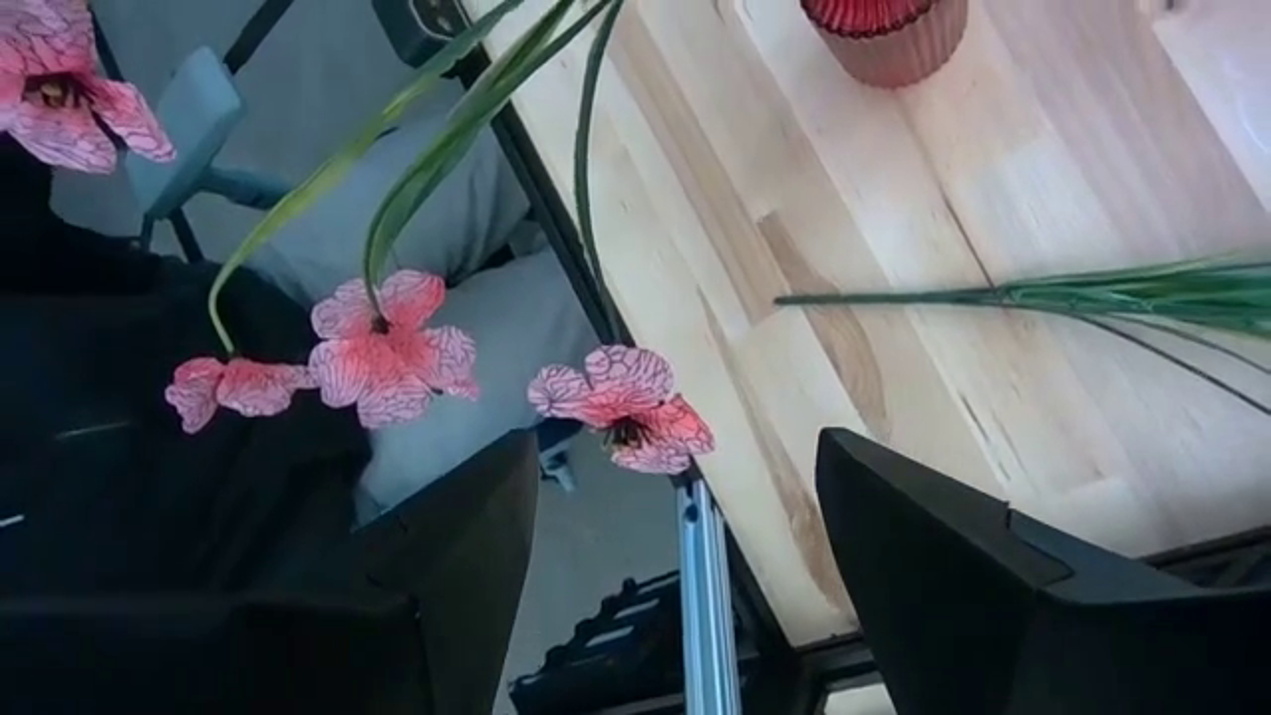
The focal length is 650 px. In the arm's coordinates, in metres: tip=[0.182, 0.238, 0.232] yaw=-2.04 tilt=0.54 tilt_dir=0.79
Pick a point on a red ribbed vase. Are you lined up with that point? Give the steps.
Red ribbed vase: at (894, 38)
Where the gripper would land: (903, 305)
Offset right in the image ≈ -0.002 m
Offset up in the image ≈ 0.106 m
Image right, in the arm's axes = (cos(yaw), sin(yaw)) = (cos(-2.04), sin(-2.04)) = (-0.452, -0.892)
Image up, in the arm's axes = (-sin(yaw), cos(yaw)) = (0.892, -0.452)
Move = offset right * image right + offset up * image up = -0.002 * (-0.452, -0.892) + 0.106 * (0.892, -0.452) = (0.095, -0.046) m
New position = tip + move = (0.182, 0.238) + (0.095, -0.046) = (0.277, 0.192) m
Distance to move = sqrt(0.095^2 + (-0.046)^2) = 0.106 m
Lined up (within 0.02 m)? 0.106 >= 0.02, so no
